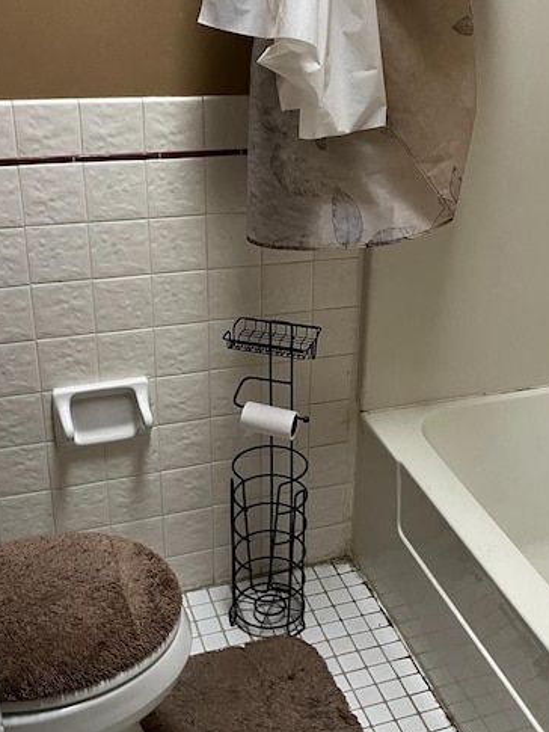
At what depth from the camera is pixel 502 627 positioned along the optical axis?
153 cm

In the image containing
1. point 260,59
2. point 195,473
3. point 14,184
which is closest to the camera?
point 260,59

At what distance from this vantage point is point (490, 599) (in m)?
1.55

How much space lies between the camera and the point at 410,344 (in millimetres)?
1940

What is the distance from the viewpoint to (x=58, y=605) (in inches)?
55.7

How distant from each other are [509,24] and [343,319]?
0.66 meters

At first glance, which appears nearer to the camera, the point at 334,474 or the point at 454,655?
the point at 454,655

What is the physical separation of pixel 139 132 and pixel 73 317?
36cm

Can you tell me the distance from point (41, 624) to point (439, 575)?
749 millimetres

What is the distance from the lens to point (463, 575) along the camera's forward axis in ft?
5.37

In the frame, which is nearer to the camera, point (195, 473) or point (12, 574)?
point (12, 574)

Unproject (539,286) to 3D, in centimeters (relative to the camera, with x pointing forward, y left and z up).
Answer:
(199, -59, 18)

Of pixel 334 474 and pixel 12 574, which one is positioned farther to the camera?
pixel 334 474

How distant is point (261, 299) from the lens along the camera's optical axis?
5.97ft

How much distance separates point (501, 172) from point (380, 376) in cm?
50

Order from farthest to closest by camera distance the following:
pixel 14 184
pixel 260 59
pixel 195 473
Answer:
pixel 195 473 > pixel 14 184 > pixel 260 59

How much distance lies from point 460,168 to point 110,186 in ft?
2.05

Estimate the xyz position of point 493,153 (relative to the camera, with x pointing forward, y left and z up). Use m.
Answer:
(1.81, -0.44, 0.43)

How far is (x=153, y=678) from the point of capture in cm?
141

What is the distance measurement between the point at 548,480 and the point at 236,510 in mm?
728

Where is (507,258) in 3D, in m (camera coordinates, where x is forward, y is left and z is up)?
(1.93, -0.50, 0.23)

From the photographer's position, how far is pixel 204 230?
5.65 ft

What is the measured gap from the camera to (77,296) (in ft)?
5.57
